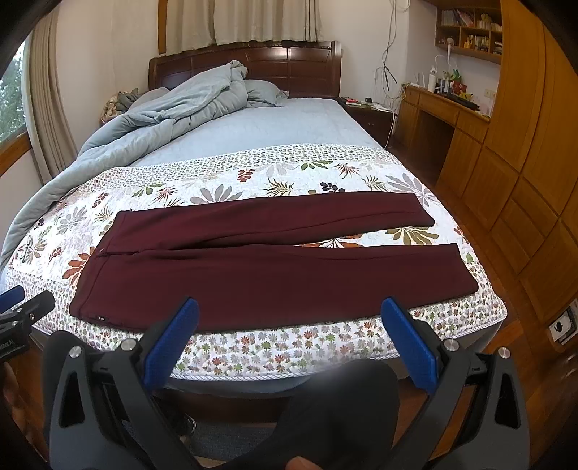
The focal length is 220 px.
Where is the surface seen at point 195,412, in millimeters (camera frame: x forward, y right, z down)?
(556, -334, 612)

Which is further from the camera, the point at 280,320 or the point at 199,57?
the point at 199,57

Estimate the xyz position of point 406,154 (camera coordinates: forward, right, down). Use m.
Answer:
(1.811, 1.119, -0.809)

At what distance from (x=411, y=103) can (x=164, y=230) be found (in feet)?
7.249

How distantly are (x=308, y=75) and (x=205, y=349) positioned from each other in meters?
1.988

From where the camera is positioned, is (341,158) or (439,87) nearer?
(341,158)

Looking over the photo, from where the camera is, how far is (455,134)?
116.8 centimetres

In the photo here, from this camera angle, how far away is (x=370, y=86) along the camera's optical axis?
1.639 metres

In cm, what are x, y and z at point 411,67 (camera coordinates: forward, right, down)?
(143.6, 118.5, -166.9)

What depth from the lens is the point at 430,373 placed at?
6.0 centimetres

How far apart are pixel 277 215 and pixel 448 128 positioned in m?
1.847

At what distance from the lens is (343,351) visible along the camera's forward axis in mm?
285

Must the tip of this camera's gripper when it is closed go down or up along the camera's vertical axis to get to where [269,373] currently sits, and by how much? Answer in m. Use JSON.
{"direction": "down", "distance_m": 0.153}

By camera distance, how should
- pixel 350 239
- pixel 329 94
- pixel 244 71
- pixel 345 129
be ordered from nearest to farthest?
1. pixel 350 239
2. pixel 345 129
3. pixel 244 71
4. pixel 329 94

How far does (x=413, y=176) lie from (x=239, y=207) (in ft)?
1.815

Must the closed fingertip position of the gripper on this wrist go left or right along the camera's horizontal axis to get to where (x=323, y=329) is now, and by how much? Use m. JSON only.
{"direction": "right", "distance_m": 0.048}

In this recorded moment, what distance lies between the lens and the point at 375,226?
0.434 m

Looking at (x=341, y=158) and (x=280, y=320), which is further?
(x=341, y=158)

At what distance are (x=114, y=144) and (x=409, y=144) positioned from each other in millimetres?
2283

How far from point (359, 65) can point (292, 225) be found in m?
1.995

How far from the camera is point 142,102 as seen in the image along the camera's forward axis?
116.7 centimetres

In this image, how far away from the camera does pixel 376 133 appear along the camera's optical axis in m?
1.707

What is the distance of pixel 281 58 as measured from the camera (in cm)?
139.2

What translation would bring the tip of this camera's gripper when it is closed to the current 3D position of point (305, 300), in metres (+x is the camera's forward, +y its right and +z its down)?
(0.200, 0.022, 0.056)

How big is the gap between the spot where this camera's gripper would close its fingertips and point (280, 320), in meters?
0.197

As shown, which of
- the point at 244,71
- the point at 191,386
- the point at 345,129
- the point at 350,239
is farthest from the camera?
the point at 244,71

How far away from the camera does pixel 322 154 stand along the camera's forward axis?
0.721 m
